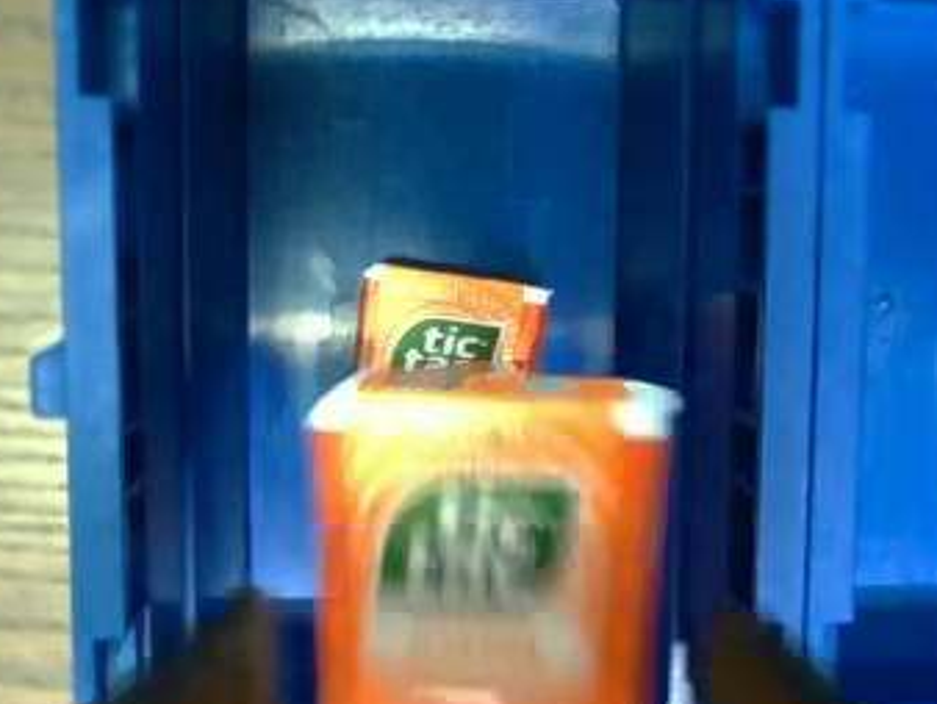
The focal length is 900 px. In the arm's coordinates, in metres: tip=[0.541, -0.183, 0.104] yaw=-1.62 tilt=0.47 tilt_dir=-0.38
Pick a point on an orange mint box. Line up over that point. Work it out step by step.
Orange mint box: pixel (444, 317)
Where the gripper would land: (430, 464)
Error right in the image ≈ 0.001 m
Error up in the image ≈ 0.033 m
Image right, in the arm's axes = (cos(yaw), sin(yaw)) = (cos(-1.62), sin(-1.62)) = (-0.049, -0.999)
Image up, in the arm's axes = (-sin(yaw), cos(yaw)) = (0.999, -0.049)
Move = error right × image right + error up × image up = 0.001 × (-0.049, -0.999) + 0.033 × (0.999, -0.049) = (0.033, -0.003) m
Goal = tip + move = (0.541, -0.183) + (0.033, -0.003) = (0.574, -0.186) m
Length of the move = √(0.033² + (-0.003)²) = 0.033 m
Lined up to begin with (within 0.02 m)? 0.033 ≥ 0.02, so no
